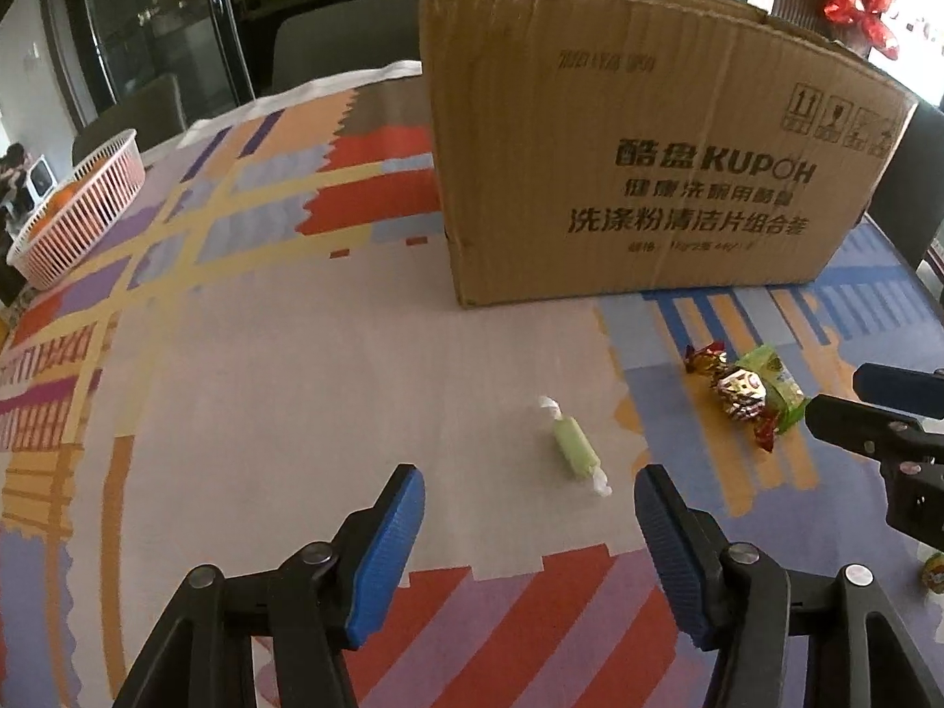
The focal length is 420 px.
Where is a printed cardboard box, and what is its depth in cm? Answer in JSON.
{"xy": [637, 151], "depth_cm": 14.2}
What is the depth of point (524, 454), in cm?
17.4
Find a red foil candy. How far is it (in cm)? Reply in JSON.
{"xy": [736, 387], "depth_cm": 17.2}
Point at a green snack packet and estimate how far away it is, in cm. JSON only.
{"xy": [781, 381], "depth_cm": 17.7}
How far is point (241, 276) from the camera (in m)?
0.231
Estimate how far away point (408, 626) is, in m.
0.133
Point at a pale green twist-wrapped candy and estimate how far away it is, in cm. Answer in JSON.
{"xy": [576, 447], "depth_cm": 16.2}
